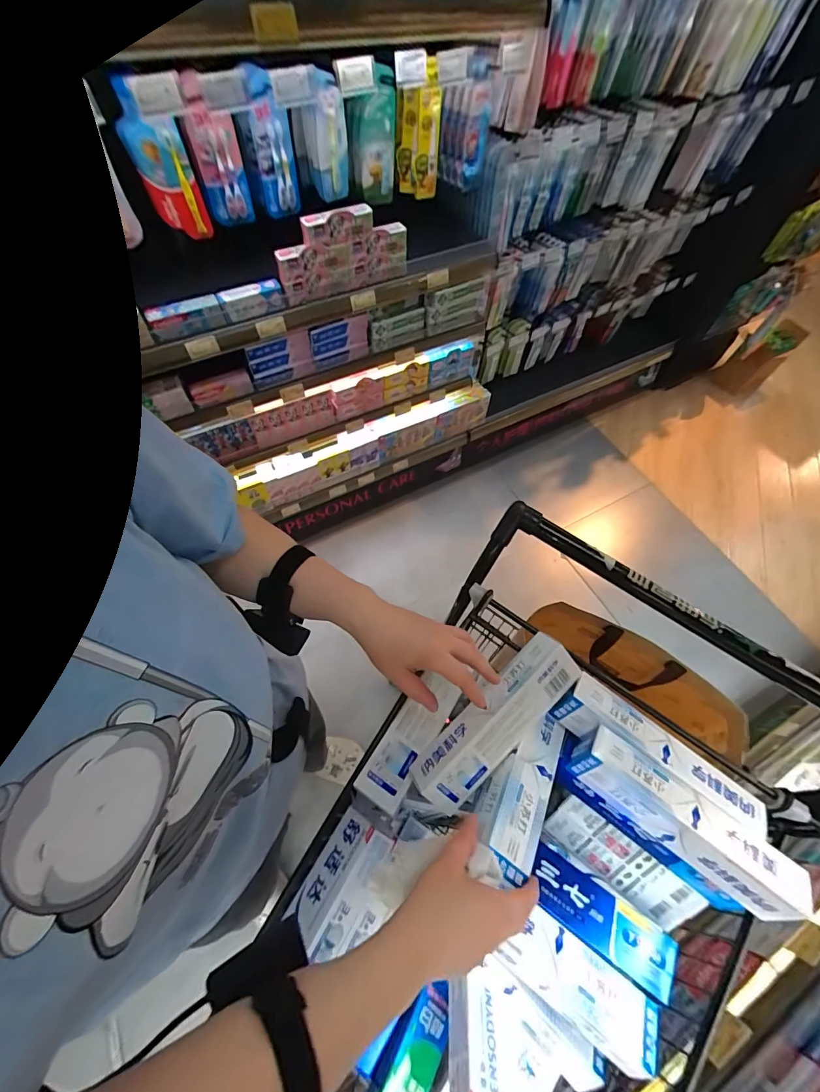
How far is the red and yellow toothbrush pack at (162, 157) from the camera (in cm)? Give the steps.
Endpoints: (119, 75), (201, 240)
Physical span: about 36.8 cm
Span in the image = sqrt((201 - 119)^2 + (240 - 75)^2) = 184 px
Focal length: about 400 px
Depth = focal length * physical span / span in the image = 400 * 36.8 / 184 = 80.0 cm
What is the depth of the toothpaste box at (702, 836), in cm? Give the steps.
Endpoints: (572, 750), (808, 919)
Physical span: about 30.9 cm
Span in the image = sqrt((808 - 572)^2 + (919 - 750)^2) = 290 px
Depth = focal length * physical span / span in the image = 400 * 30.9 / 290 = 42.6 cm
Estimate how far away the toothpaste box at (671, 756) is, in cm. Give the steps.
Endpoints: (567, 694), (767, 834)
Physical span: about 27.6 cm
Span in the image = sqrt((767 - 567)^2 + (834 - 694)^2) = 244 px
Depth = focal length * physical span / span in the image = 400 * 27.6 / 244 = 45.2 cm
